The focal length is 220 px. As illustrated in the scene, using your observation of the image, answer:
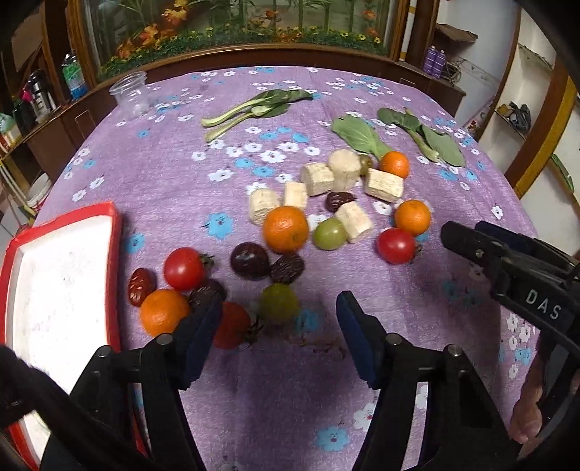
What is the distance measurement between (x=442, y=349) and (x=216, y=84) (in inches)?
22.52

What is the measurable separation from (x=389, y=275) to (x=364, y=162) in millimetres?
119

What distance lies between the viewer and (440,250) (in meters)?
0.18

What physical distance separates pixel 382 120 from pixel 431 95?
4.064 ft

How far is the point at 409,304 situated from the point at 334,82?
49.8 centimetres

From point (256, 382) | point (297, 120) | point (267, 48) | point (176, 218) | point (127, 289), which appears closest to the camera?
point (256, 382)

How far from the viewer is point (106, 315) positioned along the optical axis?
0.377ft

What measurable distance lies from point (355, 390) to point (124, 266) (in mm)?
212

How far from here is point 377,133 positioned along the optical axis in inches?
11.49

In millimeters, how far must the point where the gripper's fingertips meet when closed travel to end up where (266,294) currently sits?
12

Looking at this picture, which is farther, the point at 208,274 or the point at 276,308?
the point at 208,274

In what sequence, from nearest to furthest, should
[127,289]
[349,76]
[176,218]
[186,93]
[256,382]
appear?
[256,382] → [127,289] → [176,218] → [186,93] → [349,76]

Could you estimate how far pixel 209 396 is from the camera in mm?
116

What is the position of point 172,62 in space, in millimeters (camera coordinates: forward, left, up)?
(779, 543, 891)

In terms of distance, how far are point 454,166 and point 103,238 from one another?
48.2 cm

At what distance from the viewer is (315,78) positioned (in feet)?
1.38

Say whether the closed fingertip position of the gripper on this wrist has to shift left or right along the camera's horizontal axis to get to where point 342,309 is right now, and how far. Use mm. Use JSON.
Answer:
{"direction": "right", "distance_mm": 32}

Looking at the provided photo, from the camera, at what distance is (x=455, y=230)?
0.362 feet

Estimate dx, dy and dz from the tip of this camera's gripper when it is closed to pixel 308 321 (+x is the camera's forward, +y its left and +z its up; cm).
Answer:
(1.7, -2.1, -2.4)

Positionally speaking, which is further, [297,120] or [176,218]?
[297,120]

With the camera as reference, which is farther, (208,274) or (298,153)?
(298,153)

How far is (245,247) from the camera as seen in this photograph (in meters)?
0.15

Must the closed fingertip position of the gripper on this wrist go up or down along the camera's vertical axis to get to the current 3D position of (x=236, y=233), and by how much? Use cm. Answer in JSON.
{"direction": "up", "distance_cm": 3.8}

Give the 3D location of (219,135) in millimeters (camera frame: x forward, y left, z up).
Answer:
(271, 79, 137)

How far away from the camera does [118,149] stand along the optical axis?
268 mm

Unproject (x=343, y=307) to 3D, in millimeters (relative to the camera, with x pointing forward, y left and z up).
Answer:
(102, -32, -34)

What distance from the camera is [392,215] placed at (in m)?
0.20
